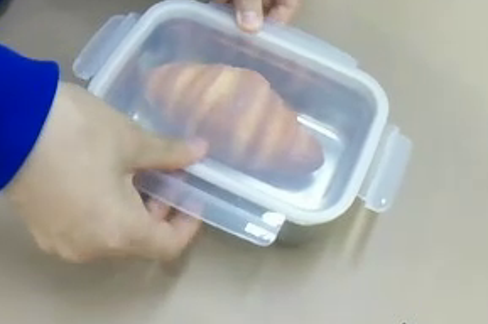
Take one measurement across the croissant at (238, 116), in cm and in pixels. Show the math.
Actual size ~ 13.8 cm
Opposite edges: (159, 68), (319, 165)
Apparent size = sqrt((319 - 159)**2 + (165 - 68)**2) = 187 px
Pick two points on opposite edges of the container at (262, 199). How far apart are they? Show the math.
Actual size ~ 25.1 cm
Opposite edges: (81, 52), (397, 190)
Apparent size = sqrt((397 - 81)**2 + (190 - 52)**2) = 345 px
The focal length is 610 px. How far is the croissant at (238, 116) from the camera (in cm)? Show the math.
Distance from the camera = focal length * actual size / apparent size = 610 * 13.8 / 187 = 45.0 cm
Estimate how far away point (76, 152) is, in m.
0.323
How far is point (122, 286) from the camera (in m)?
0.398
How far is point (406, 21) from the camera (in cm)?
55.1
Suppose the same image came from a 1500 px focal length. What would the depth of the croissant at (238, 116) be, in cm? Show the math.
Distance from the camera = focal length * actual size / apparent size = 1500 * 13.8 / 187 = 110.7 cm
